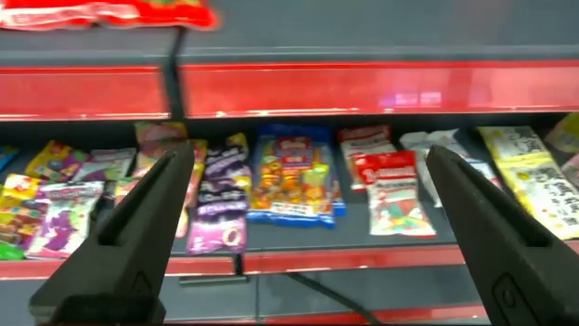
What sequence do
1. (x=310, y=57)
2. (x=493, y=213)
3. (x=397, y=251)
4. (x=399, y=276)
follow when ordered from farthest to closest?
(x=399, y=276), (x=397, y=251), (x=310, y=57), (x=493, y=213)

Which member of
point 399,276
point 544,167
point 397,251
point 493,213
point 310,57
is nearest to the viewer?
point 493,213

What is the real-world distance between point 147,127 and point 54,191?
0.21 m

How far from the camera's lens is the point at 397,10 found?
10.35 inches

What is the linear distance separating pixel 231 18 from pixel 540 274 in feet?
0.84

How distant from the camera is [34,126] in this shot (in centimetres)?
67.3

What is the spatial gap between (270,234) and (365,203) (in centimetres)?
19.1

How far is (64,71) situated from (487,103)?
12.41 inches

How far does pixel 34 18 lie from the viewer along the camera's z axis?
0.24 m

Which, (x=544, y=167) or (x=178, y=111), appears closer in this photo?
(x=178, y=111)

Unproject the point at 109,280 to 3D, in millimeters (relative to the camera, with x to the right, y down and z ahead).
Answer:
(-42, 27, 70)

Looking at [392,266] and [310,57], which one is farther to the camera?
[392,266]

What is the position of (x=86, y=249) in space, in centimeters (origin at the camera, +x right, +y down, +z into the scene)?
(-5.2, 2.2, 7.7)

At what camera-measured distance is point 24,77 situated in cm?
21.9

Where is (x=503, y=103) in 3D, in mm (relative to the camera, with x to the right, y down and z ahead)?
(163, -45, 234)

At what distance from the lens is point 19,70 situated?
217mm

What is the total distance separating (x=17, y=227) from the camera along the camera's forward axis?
1.810 feet

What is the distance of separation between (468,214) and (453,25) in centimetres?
21.0

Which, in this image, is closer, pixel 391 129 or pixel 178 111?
pixel 178 111

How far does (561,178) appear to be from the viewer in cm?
62.0

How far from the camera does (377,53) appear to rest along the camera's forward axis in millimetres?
224

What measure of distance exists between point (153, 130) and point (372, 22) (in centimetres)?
54.9

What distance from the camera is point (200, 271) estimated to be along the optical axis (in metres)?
0.54
